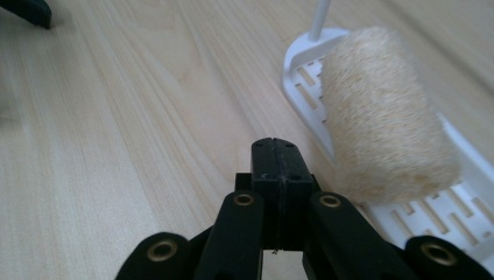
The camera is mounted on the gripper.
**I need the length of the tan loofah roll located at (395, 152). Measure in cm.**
8.6

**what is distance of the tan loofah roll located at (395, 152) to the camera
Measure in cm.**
10.2

